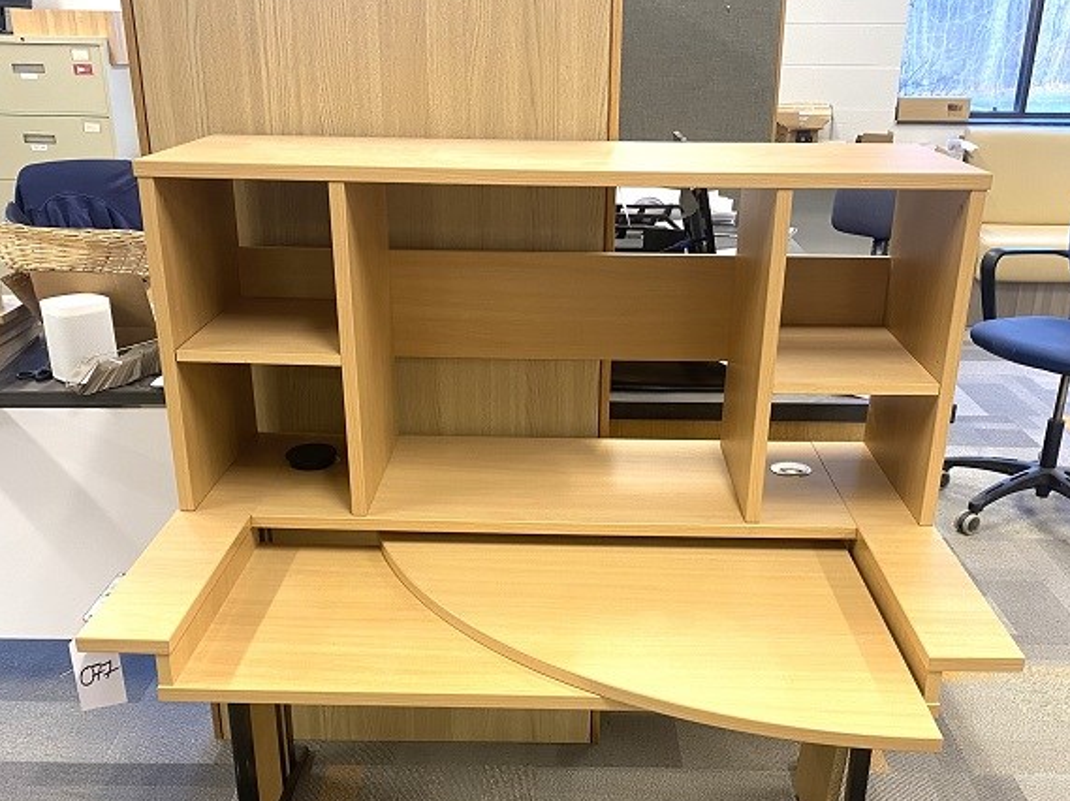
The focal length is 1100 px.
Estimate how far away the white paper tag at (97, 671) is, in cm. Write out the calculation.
Edges: (74, 640), (88, 711)
Real span ≈ 10.8 cm
Apparent span = √((88 − 74)² + (711 − 640)²) = 72 px
Distance from the camera = focal length × real span / apparent span = 1100 × 10.8 / 72 = 165.0 cm
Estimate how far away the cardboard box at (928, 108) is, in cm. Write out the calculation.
Edges: (895, 110), (970, 110)
Real span ≈ 37.2 cm
Apparent span = 970 − 895 = 75 px
Distance from the camera = focal length × real span / apparent span = 1100 × 37.2 / 75 = 545.6 cm
